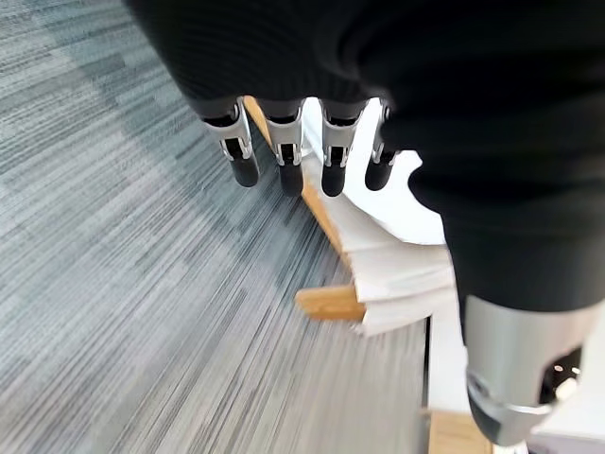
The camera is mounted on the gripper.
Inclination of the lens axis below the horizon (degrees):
40
